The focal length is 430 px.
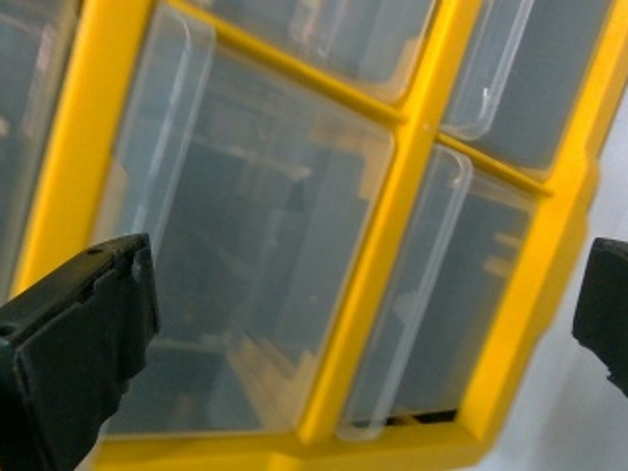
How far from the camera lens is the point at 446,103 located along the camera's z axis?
0.145 metres

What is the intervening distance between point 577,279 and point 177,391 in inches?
7.22

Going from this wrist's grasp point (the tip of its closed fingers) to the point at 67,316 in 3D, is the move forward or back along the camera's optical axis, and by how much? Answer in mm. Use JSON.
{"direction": "back", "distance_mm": 50}

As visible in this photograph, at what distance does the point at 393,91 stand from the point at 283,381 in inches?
4.15

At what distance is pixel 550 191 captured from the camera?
190 millimetres

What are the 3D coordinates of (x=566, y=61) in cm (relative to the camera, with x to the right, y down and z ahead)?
(10.9, -7.5, 18.0)

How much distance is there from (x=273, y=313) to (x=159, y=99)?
0.073 m

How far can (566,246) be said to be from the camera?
19.2cm

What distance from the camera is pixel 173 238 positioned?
117 mm

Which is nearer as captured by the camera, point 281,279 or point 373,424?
point 281,279

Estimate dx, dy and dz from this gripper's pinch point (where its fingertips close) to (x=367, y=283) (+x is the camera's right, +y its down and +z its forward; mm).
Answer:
(6, 9, 36)

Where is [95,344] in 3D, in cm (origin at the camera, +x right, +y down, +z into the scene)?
(-3.5, 1.8, 6.9)

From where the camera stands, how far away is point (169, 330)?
4.66 inches

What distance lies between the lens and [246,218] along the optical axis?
126 mm

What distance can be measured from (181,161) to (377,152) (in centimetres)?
6.5

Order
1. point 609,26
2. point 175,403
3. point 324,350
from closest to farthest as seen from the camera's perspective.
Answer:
point 175,403 → point 324,350 → point 609,26

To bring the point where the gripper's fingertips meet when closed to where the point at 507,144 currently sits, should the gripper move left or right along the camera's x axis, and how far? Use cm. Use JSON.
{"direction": "right", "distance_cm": 6.7}

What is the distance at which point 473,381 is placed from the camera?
20.6 cm

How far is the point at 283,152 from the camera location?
12.7cm

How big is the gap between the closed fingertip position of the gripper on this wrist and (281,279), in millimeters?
35

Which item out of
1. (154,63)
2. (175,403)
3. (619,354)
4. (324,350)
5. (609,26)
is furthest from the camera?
(609,26)

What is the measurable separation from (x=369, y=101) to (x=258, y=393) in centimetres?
10.3

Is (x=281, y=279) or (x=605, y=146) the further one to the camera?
(x=605, y=146)

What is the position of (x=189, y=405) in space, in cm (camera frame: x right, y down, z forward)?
(-3.8, 5.3, 13.2)

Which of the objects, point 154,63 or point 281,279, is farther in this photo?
point 281,279

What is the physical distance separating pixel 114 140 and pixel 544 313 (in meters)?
0.194

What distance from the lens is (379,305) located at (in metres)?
0.153
